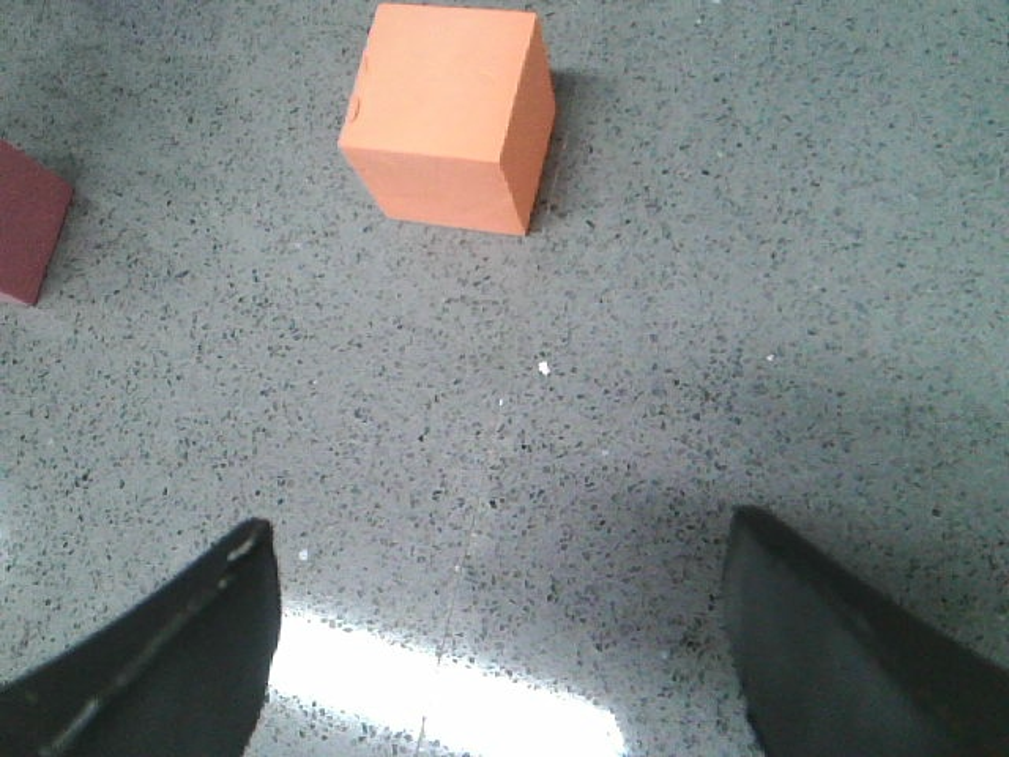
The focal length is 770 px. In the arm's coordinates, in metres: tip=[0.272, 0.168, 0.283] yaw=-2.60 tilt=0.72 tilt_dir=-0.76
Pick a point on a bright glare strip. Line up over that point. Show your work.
Bright glare strip: pixel (481, 713)
Going straight down, the gripper lands at: (628, 602)
Error right in the image ≈ -0.053 m
Error up in the image ≈ -0.035 m
Image right, in the arm's axes = (cos(yaw), sin(yaw)) = (cos(-2.60), sin(-2.60)) = (-0.857, -0.516)
Image up, in the arm's axes = (-sin(yaw), cos(yaw)) = (0.516, -0.857)
Move = error right × image right + error up × image up = -0.053 × (-0.857, -0.516) + (-0.035) × (0.516, -0.857) = (0.027, 0.057) m
Goal = tip + move = (0.272, 0.168) + (0.027, 0.057) = (0.299, 0.225) m
Distance to move = √(0.027² + 0.057²) = 0.063 m
Lined up before the move (within 0.02 m)? 0.063 ≥ 0.02, so no
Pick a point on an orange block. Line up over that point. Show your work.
Orange block: pixel (450, 114)
Going straight down, the gripper lands at: (628, 602)
Error right in the image ≈ -0.044 m
Error up in the image ≈ 0.162 m
Image right, in the arm's axes = (cos(yaw), sin(yaw)) = (cos(-2.60), sin(-2.60)) = (-0.857, -0.516)
Image up, in the arm's axes = (-sin(yaw), cos(yaw)) = (0.516, -0.857)
Move = error right × image right + error up × image up = -0.044 × (-0.857, -0.516) + 0.162 × (0.516, -0.857) = (0.121, -0.116) m
Goal = tip + move = (0.272, 0.168) + (0.121, -0.116) = (0.393, 0.052) m
Distance to move = √(0.121² + (-0.116)²) = 0.168 m
Lined up before the move (within 0.02 m)? 0.168 ≥ 0.02, so no
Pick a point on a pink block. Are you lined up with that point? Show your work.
Pink block: pixel (37, 196)
Going straight down, the gripper lands at: (628, 602)
Error right in the image ≈ -0.241 m
Error up in the image ≈ 0.175 m
Image right, in the arm's axes = (cos(yaw), sin(yaw)) = (cos(-2.60), sin(-2.60)) = (-0.857, -0.516)
Image up, in the arm's axes = (-sin(yaw), cos(yaw)) = (0.516, -0.857)
Move = error right × image right + error up × image up = -0.241 × (-0.857, -0.516) + 0.175 × (0.516, -0.857) = (0.297, -0.026) m
Goal = tip + move = (0.272, 0.168) + (0.297, -0.026) = (0.569, 0.142) m
Distance to move = √(0.297² + (-0.026)²) = 0.298 m
Lined up (within 0.02 m)? 0.298 ≥ 0.02, so no
